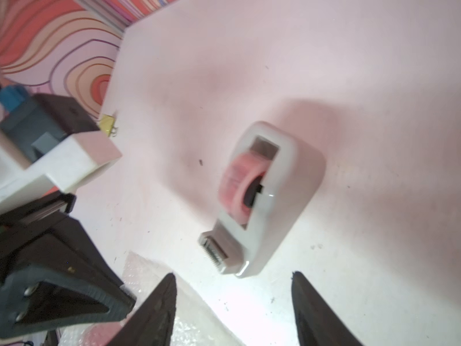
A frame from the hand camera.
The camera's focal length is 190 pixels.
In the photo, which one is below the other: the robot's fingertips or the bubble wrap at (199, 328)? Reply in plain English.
In the photo, the bubble wrap at (199, 328) is below the robot's fingertips.
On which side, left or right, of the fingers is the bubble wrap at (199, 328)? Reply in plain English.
The lateral correction needed for the bubble wrap at (199, 328) is to the left.
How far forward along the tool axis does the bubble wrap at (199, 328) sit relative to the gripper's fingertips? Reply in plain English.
The bubble wrap at (199, 328) lies ahead of the gripper tips, along the gripper axis, by 2 inches.
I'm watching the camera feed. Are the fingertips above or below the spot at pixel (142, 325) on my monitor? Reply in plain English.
In the shot, the fingertips are above the spot at pixel (142, 325).
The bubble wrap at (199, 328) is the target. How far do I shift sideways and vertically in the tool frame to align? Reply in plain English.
The in-plane displacement from the gripper axis to the bubble wrap at (199, 328) amounts to 2 inches to the left and 6 inches down.
